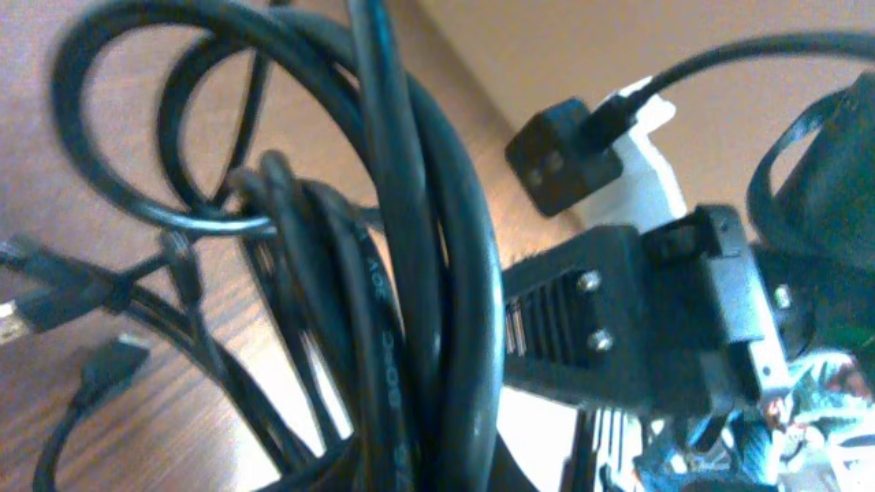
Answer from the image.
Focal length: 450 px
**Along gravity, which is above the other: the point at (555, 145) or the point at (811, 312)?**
the point at (811, 312)

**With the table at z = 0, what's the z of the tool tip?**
7.6 inches

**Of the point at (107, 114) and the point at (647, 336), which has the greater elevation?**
the point at (647, 336)

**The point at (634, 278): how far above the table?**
8.5 inches

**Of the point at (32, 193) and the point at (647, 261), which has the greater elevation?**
the point at (647, 261)

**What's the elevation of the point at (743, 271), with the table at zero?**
9.7 inches

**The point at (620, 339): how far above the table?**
8.0 inches

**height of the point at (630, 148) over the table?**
9.1 inches

